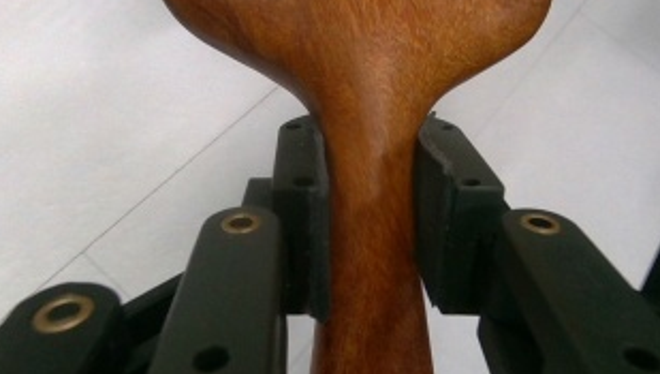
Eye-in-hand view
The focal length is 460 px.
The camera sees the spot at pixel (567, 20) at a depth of 29.2 cm.
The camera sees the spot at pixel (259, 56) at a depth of 10.7 cm.
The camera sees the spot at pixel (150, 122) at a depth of 21.4 cm.
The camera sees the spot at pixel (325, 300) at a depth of 9.2 cm.
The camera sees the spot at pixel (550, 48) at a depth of 27.9 cm.
